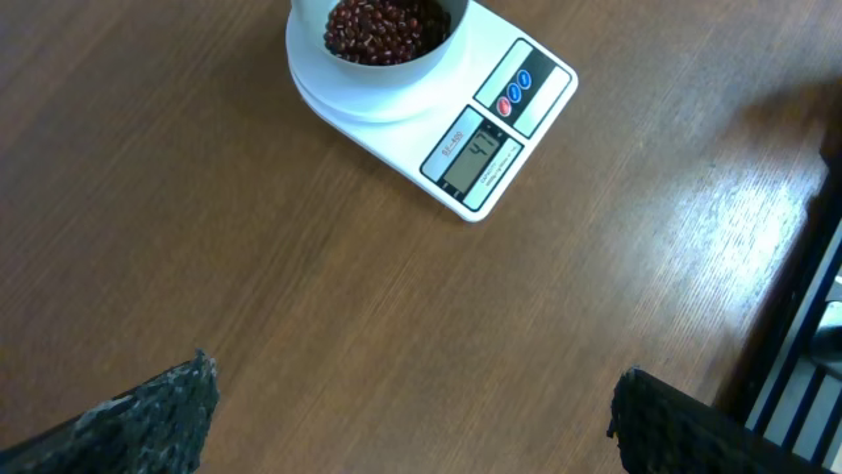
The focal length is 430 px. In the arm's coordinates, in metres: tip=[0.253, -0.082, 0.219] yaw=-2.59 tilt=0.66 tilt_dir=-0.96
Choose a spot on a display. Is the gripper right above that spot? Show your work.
Display: at (483, 145)
Going straight down, the gripper lands at: (432, 344)
Error right in the image ≈ 0.038 m
Error up in the image ≈ 0.152 m
Image right, in the arm's axes = (cos(yaw), sin(yaw)) = (cos(-2.59), sin(-2.59)) = (-0.852, -0.524)
Image up, in the arm's axes = (-sin(yaw), cos(yaw)) = (0.524, -0.852)
Move = error right · image right + error up · image up = 0.038 · (-0.852, -0.524) + 0.152 · (0.524, -0.852) = (0.047, -0.149) m
Goal = tip + move = (0.253, -0.082) + (0.047, -0.149) = (0.300, -0.231) m
Distance to move = √(0.047² + (-0.149)²) = 0.156 m
Lined up (within 0.02 m)? 0.156 ≥ 0.02, so no
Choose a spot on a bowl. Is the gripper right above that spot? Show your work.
Bowl: at (382, 74)
Going straight down, the gripper lands at: (432, 344)
Error right in the image ≈ -0.034 m
Error up in the image ≈ 0.174 m
Image right, in the arm's axes = (cos(yaw), sin(yaw)) = (cos(-2.59), sin(-2.59)) = (-0.852, -0.524)
Image up, in the arm's axes = (-sin(yaw), cos(yaw)) = (0.524, -0.852)
Move = error right · image right + error up · image up = -0.034 · (-0.852, -0.524) + 0.174 · (0.524, -0.852) = (0.120, -0.130) m
Goal = tip + move = (0.253, -0.082) + (0.120, -0.130) = (0.373, -0.212) m
Distance to move = √(0.120² + (-0.130)²) = 0.177 m
Lined up (within 0.02 m)? 0.177 ≥ 0.02, so no
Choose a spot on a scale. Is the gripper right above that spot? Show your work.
Scale: at (454, 127)
Going straight down, the gripper lands at: (432, 344)
Error right in the image ≈ 0.015 m
Error up in the image ≈ 0.164 m
Image right, in the arm's axes = (cos(yaw), sin(yaw)) = (cos(-2.59), sin(-2.59)) = (-0.852, -0.524)
Image up, in the arm's axes = (-sin(yaw), cos(yaw)) = (0.524, -0.852)
Move = error right · image right + error up · image up = 0.015 · (-0.852, -0.524) + 0.164 · (0.524, -0.852) = (0.073, -0.148) m
Goal = tip + move = (0.253, -0.082) + (0.073, -0.148) = (0.326, -0.230) m
Distance to move = √(0.073² + (-0.148)²) = 0.165 m
Lined up (within 0.02 m)? 0.165 ≥ 0.02, so no
